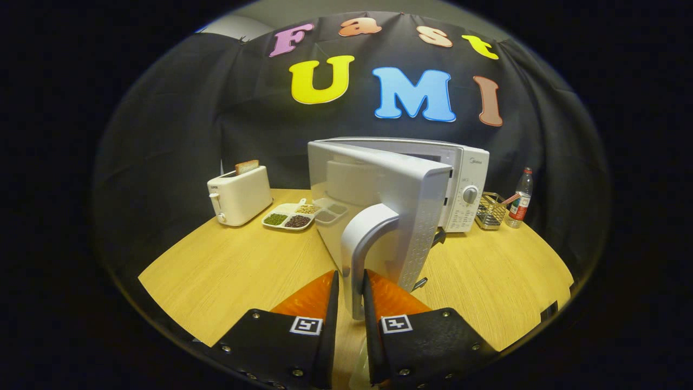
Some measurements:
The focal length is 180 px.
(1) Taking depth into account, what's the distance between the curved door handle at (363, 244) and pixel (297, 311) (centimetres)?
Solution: about 6.2 cm
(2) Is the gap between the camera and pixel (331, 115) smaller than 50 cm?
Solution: no
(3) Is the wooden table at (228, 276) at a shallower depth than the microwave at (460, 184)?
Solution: yes
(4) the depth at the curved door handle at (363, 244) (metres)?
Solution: about 0.107 m
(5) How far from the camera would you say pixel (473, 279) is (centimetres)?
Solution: about 23.9 cm
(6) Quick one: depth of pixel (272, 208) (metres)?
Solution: about 0.601 m
